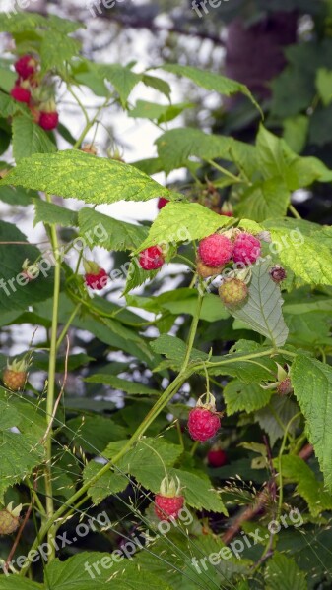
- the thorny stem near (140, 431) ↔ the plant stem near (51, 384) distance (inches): 4.3
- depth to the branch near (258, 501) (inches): 33.4
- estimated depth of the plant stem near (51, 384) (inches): 33.1
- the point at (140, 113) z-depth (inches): 43.2
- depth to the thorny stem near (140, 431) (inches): 29.5
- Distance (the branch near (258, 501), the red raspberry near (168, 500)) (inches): 4.2
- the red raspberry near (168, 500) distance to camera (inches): 29.9
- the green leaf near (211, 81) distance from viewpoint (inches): 37.8
